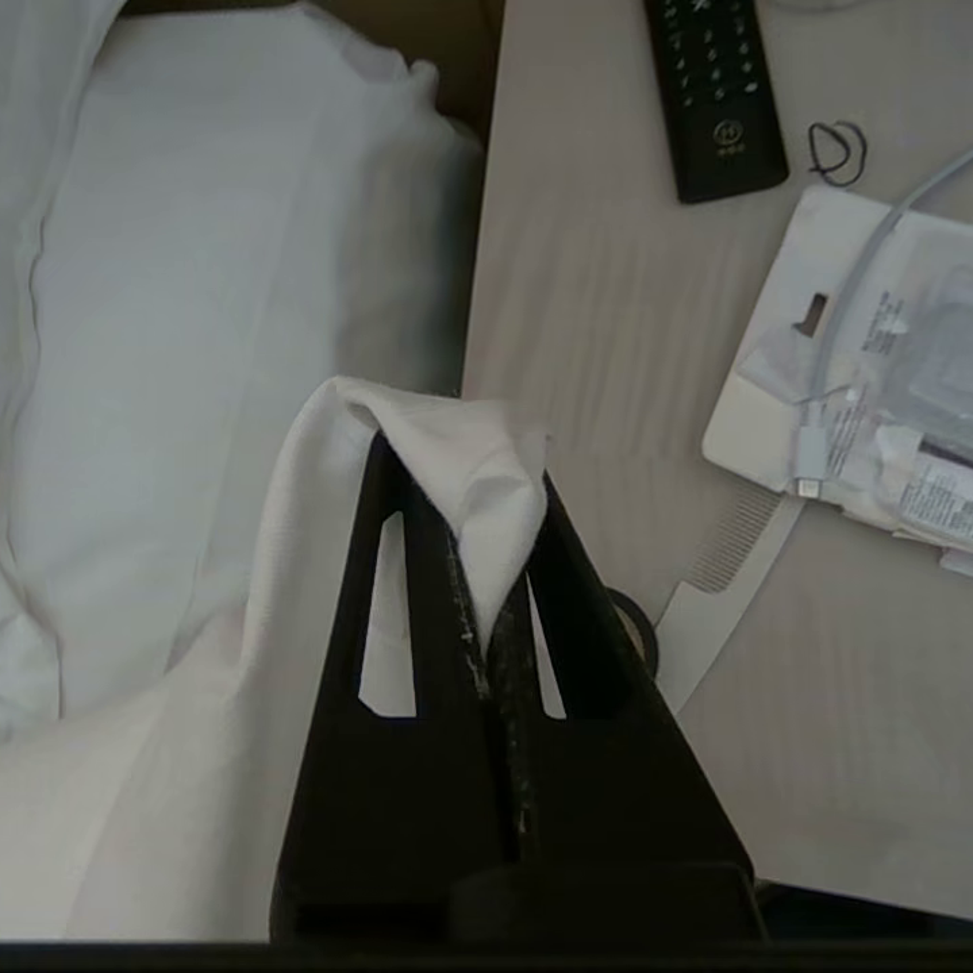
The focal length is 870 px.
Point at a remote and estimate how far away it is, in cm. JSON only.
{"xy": [711, 69], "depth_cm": 41.3}
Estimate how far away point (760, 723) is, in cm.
35.2
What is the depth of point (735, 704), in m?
0.356
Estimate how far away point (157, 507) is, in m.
0.359
